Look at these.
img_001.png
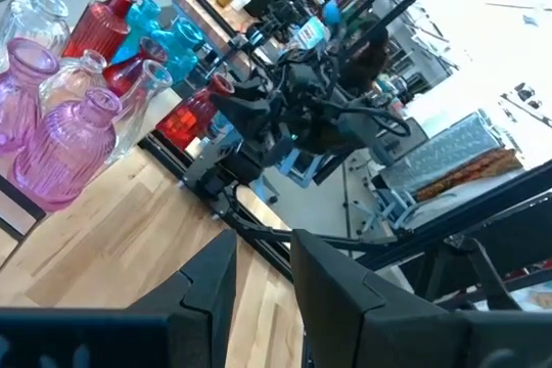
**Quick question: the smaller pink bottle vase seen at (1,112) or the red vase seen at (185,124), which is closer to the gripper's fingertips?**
the smaller pink bottle vase

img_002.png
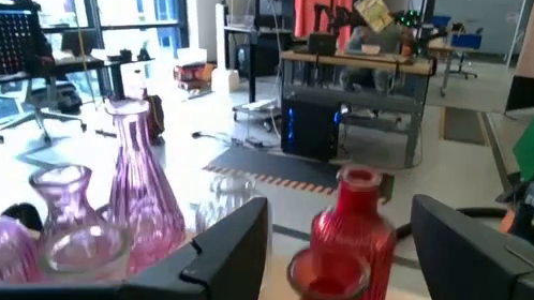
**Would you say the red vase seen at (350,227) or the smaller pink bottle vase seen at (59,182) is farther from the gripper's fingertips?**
the smaller pink bottle vase

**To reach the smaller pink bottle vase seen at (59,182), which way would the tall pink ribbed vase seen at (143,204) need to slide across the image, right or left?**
left

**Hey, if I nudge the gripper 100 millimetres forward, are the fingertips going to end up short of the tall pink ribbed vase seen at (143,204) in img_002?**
yes

